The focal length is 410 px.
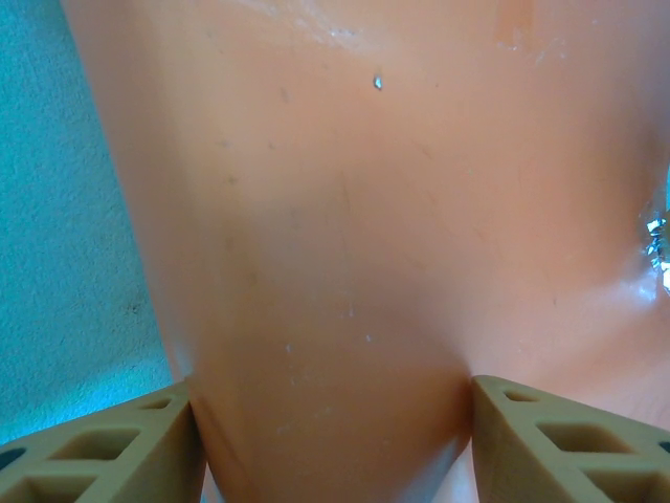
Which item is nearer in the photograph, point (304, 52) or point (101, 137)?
point (304, 52)

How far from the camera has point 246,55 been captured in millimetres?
60

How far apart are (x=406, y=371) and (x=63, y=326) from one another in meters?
0.087

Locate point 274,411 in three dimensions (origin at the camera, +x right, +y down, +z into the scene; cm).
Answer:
(-0.9, 2.6, 6.6)

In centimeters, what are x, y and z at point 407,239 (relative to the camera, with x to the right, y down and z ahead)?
(1.4, -0.2, 7.5)

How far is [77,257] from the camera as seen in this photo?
0.104 m

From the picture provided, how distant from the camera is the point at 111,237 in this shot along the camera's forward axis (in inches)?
4.26

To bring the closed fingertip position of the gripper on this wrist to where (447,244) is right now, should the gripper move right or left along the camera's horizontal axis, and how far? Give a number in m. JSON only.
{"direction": "right", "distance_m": 0.022}

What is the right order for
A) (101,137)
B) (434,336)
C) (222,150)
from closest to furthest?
(222,150), (434,336), (101,137)

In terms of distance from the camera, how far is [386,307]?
0.073 meters

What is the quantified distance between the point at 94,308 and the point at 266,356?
0.067m

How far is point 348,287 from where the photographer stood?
0.227ft

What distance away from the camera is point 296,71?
0.207ft

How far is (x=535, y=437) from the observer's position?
0.065 meters

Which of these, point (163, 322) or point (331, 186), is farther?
point (163, 322)

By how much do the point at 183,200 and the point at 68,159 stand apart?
0.062 meters

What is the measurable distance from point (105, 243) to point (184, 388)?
0.156ft

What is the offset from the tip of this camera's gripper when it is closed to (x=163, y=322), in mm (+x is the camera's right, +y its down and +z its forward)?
(-47, -14, 20)

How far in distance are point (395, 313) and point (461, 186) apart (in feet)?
0.098

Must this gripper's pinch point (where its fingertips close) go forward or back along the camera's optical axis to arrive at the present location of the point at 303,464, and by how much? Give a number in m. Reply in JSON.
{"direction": "back", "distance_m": 0.025}

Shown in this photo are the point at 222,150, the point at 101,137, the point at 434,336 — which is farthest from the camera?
the point at 101,137

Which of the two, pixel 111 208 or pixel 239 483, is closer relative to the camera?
pixel 239 483

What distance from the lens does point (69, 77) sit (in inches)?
3.99

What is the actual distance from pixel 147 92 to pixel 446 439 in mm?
85

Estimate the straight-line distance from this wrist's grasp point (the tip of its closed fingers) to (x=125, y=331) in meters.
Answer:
0.061

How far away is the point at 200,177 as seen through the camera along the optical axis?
0.197 feet

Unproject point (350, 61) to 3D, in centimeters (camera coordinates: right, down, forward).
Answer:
(0.3, -3.1, 6.8)
